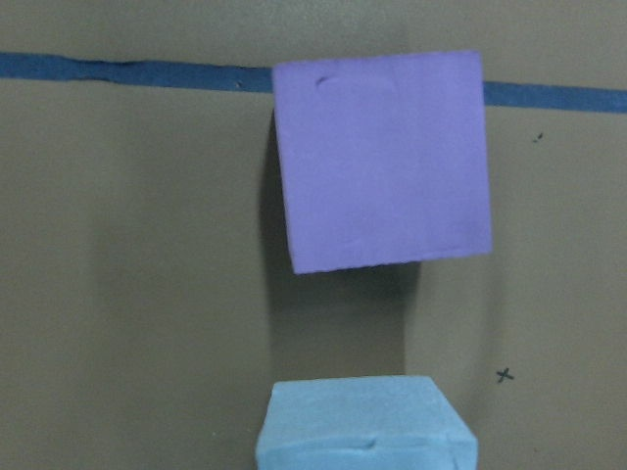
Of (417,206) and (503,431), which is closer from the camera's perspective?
(417,206)

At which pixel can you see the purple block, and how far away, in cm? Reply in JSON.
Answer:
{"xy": [382, 163], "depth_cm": 12.8}

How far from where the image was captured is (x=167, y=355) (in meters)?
0.186

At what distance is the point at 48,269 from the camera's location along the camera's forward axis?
178mm

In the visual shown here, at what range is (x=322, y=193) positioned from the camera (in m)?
0.128

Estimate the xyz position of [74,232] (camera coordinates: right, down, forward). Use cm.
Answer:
(-9.4, 0.0, 17.8)

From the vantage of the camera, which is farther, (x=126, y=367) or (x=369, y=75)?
(x=126, y=367)

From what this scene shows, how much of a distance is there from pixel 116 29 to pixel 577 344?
23.5cm

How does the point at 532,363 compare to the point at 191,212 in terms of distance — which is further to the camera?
the point at 532,363

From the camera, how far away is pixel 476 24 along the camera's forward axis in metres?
0.186

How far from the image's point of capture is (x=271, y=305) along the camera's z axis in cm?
18.9

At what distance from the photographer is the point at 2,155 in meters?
0.172

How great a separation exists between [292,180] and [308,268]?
2.6cm

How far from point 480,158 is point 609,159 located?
0.105 meters

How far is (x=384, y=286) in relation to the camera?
19.3 centimetres

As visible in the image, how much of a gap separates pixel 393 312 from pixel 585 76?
0.427 feet

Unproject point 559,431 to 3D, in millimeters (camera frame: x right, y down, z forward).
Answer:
(113, 92, 209)

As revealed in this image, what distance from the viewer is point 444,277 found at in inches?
7.70
